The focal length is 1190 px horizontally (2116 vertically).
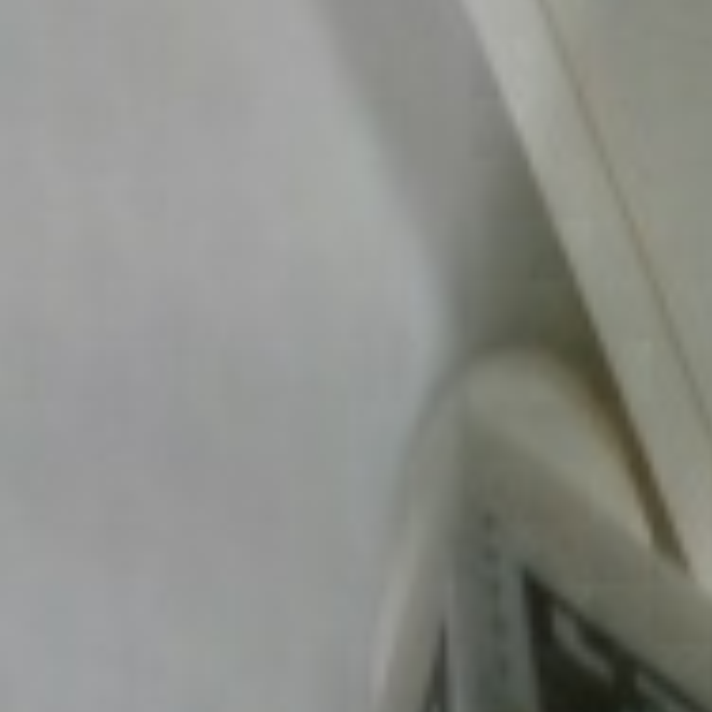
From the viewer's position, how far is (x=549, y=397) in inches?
5.65

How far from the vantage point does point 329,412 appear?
0.519 ft

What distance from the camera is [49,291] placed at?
0.526ft

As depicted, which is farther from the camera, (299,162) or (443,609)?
(299,162)

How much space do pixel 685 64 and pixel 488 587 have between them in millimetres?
52

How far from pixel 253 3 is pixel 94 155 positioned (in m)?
0.023

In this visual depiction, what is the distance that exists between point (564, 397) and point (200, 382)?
0.156ft

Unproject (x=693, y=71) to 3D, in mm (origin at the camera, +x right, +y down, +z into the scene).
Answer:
(36, -17, 124)

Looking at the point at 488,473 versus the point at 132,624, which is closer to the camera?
the point at 488,473

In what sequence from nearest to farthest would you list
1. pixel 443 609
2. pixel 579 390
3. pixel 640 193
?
pixel 443 609, pixel 640 193, pixel 579 390

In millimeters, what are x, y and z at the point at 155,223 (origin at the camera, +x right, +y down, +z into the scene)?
(-25, -10, 158)

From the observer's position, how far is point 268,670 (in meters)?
0.162

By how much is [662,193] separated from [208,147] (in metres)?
0.060

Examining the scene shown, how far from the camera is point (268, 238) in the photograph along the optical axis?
157 mm

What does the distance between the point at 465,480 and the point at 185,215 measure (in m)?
0.064

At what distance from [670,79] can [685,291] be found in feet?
0.043

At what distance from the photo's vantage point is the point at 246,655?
0.533 ft

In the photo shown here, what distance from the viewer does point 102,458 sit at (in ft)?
0.530

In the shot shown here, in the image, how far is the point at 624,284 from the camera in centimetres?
12.7

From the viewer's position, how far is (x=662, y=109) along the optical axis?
0.125m

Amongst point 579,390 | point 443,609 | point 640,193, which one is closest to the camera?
point 443,609

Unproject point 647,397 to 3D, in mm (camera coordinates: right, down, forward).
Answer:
(32, 3, 128)
